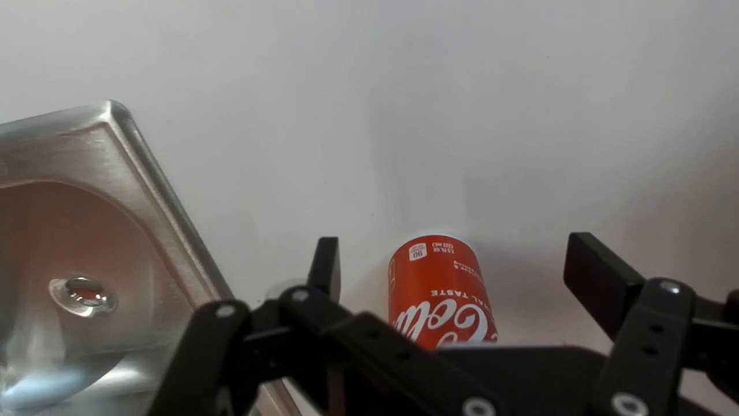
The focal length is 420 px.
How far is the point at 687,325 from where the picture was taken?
9.3 cm

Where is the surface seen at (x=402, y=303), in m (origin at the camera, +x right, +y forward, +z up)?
(0.017, 0.229, -0.051)

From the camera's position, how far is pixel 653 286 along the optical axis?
11.6 centimetres

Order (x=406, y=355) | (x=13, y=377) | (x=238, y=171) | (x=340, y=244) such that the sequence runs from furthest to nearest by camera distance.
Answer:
(x=13, y=377) > (x=340, y=244) > (x=238, y=171) > (x=406, y=355)

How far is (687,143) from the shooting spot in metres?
0.226

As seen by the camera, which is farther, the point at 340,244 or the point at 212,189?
the point at 340,244

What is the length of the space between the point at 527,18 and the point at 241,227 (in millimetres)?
194

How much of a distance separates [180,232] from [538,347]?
0.231 m

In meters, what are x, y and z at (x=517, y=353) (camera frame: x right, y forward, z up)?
(0.032, 0.094, -0.032)

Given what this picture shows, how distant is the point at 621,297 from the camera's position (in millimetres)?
125

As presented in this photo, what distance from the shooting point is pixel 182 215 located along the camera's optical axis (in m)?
0.258

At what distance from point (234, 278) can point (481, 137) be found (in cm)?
18.5

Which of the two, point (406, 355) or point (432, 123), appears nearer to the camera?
point (406, 355)

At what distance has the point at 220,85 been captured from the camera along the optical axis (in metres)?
0.211

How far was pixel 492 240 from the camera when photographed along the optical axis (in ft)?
0.872

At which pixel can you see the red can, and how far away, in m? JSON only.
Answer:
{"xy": [436, 283], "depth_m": 0.226}

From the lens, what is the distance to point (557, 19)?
191mm

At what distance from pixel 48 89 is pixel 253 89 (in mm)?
105
